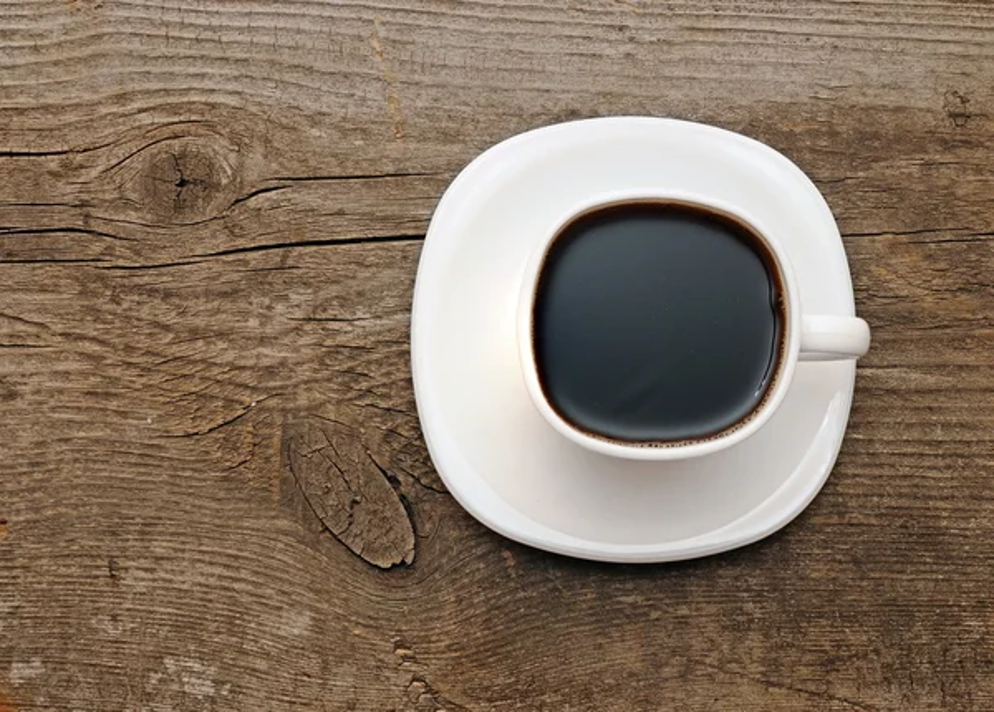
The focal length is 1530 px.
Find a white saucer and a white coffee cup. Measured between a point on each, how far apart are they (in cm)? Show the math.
White saucer: pixel (491, 373), depth ≈ 52.6 cm
White coffee cup: pixel (792, 340), depth ≈ 48.4 cm
Difference across the image ≈ 9.6 cm
Depth difference = 52.6 − 48.4 = 4.2 cm
Straight-line distance = √(difference across the image² + depth difference²) = √(9.6² + 4.2²) = 10.5 cm
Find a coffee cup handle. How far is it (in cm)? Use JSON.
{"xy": [832, 338], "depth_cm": 48.9}
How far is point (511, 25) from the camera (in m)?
0.572
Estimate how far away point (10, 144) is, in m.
0.568
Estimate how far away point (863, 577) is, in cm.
56.6
